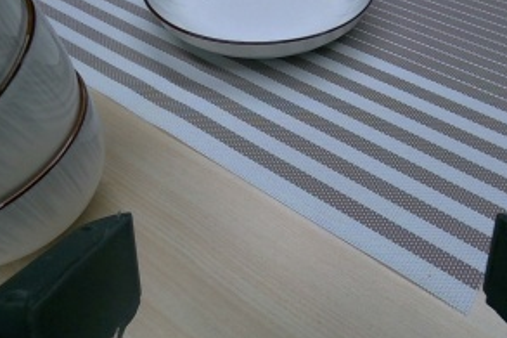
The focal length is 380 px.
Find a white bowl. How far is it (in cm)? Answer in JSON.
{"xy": [246, 25], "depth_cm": 29.8}
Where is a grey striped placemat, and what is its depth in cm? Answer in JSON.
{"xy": [385, 127], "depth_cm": 24.7}
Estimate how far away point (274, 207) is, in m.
0.213
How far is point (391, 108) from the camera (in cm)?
25.8
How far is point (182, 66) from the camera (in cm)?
28.0
